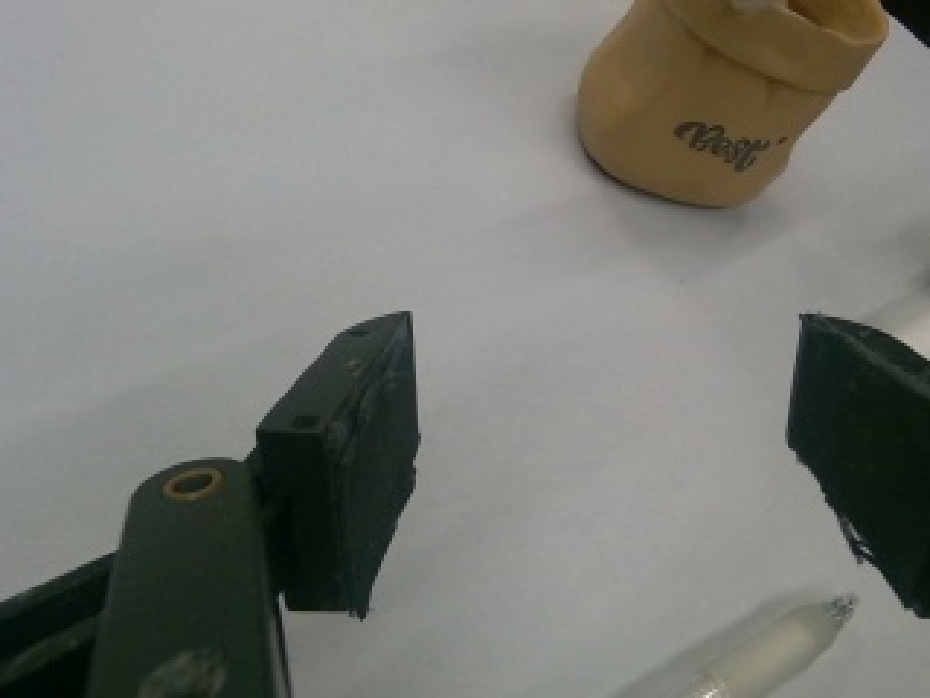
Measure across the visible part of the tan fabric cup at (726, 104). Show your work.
Physical span ≈ 8.5 cm
Opposite edges: (576, 104), (826, 104)
Span in the image = 826 - 576 = 250 px
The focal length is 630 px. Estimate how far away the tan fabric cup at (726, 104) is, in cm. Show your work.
Depth = focal length * physical span / span in the image = 630 * 8.5 / 250 = 21.4 cm
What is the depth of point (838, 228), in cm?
27.8
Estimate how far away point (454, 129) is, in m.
0.223
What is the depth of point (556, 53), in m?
0.274
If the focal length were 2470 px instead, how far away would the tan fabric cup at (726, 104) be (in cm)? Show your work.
Depth = focal length * physical span / span in the image = 2470 * 8.5 / 250 = 84.0 cm
